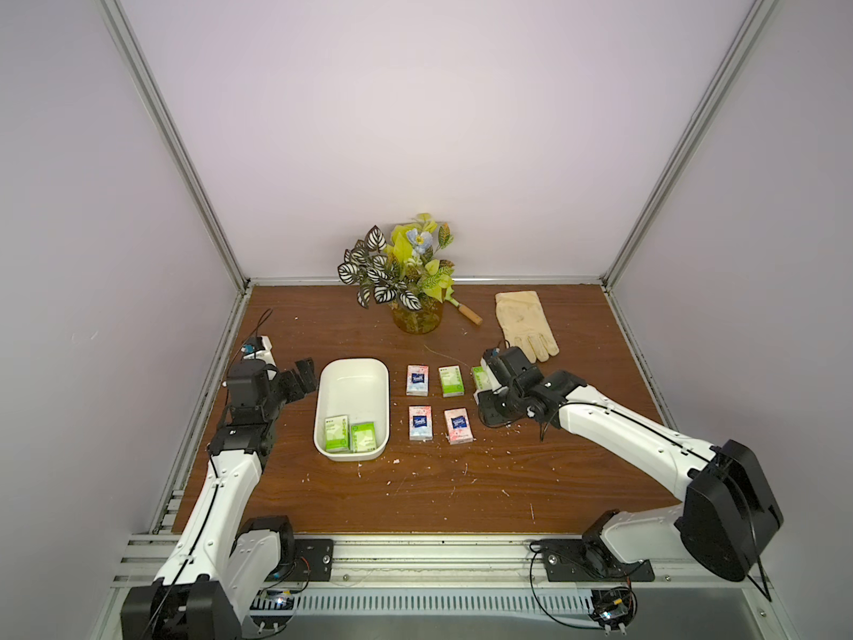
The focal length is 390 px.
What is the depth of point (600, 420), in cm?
52.6
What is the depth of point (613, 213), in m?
1.076
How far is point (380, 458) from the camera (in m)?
0.880
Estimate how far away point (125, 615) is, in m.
0.384
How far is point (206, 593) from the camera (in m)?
0.394
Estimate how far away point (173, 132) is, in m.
0.887
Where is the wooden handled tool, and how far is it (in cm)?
(470, 315), 112.9 cm
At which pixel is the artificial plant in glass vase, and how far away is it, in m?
(405, 270), 0.945 m
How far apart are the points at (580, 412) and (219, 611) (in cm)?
49.3
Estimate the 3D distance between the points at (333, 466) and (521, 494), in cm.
41.2
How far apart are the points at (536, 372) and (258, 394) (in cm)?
46.6
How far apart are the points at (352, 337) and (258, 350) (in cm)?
39.8
